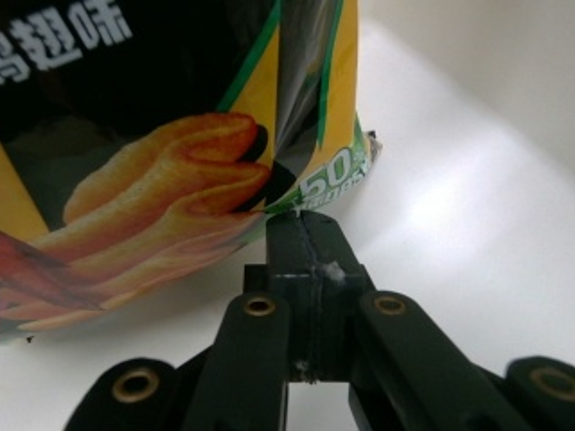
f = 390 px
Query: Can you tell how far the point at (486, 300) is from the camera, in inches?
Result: 5.4
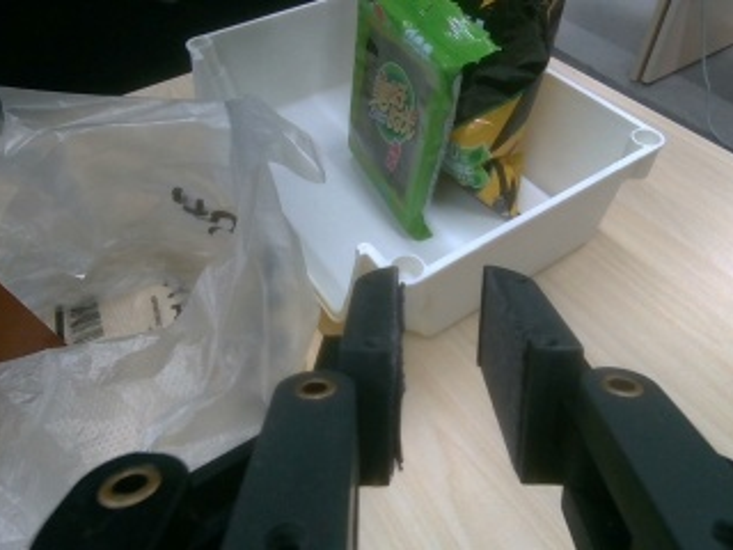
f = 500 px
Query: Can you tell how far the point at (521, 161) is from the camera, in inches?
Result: 14.1
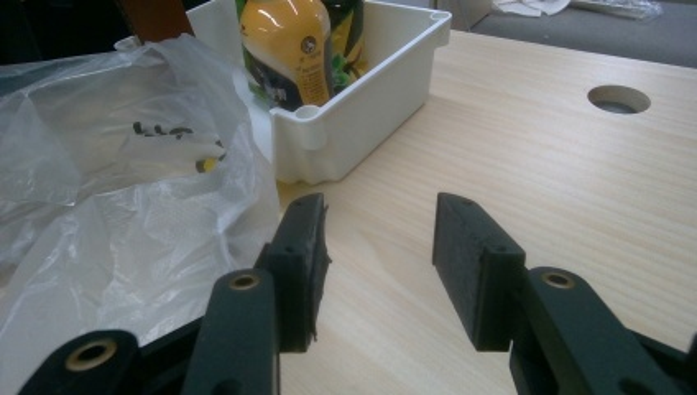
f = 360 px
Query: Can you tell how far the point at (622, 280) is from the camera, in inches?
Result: 8.5
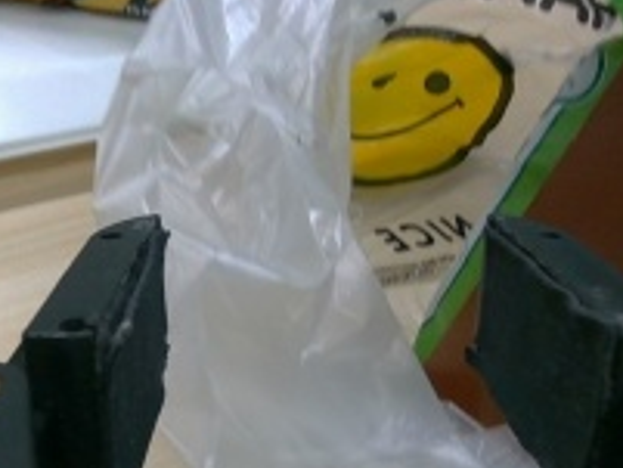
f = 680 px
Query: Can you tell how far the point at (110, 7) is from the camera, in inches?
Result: 14.0
